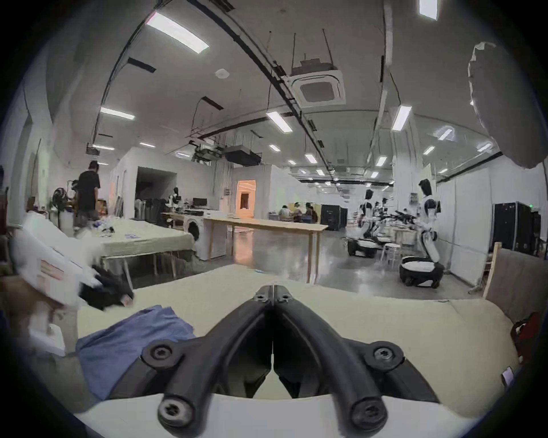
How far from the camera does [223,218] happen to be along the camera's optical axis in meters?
2.394

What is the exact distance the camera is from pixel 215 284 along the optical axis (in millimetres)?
882

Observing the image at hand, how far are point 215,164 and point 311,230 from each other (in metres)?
7.633

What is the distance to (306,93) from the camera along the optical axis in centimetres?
250.1

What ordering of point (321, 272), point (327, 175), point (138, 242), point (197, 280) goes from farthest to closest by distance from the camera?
point (327, 175) → point (321, 272) → point (138, 242) → point (197, 280)

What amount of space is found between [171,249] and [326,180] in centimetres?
812.6

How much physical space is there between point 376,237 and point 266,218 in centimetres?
469.0

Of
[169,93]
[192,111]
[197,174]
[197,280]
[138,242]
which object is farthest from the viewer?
[197,174]

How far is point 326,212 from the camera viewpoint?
7.813 m

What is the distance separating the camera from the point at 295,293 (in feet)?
2.768

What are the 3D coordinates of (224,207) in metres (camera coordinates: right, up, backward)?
(-2.570, 0.607, -8.110)

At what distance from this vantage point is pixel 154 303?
550 millimetres

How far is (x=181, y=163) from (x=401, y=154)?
353.29 inches

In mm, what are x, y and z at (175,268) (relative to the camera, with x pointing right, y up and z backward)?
(-1292, -641, -1805)

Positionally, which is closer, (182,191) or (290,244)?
(290,244)

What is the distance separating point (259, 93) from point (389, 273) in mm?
6470

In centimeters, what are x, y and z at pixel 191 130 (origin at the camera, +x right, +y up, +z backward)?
(-423.5, 457.4, -684.6)

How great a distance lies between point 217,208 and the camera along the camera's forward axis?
800.9 cm

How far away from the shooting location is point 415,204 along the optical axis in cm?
398.9

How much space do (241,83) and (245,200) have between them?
5.565 metres

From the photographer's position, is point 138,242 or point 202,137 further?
point 202,137

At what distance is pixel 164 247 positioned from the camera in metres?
1.466

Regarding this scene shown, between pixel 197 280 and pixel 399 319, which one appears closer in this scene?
pixel 399 319
